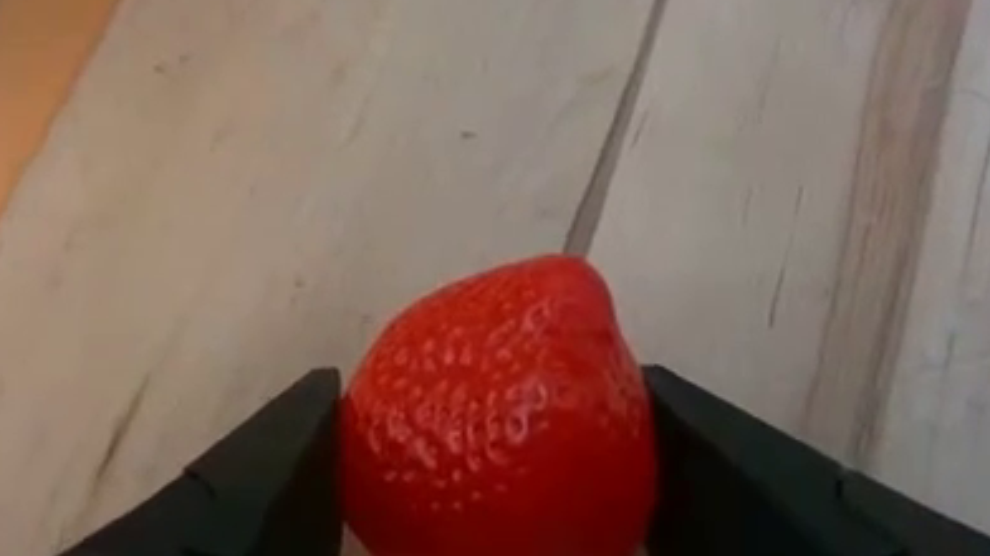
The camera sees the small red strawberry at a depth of 7.8 centimeters.
